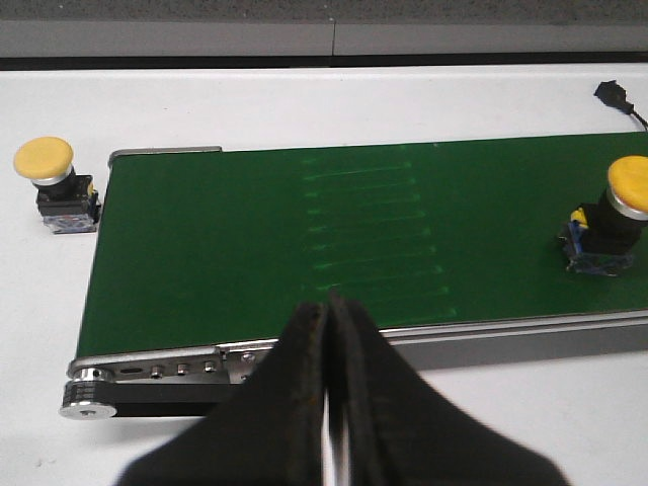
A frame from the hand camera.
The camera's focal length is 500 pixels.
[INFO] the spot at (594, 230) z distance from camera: 30.1 cm
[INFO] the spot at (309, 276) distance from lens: 30.8 cm
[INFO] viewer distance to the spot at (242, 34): 50.6 cm
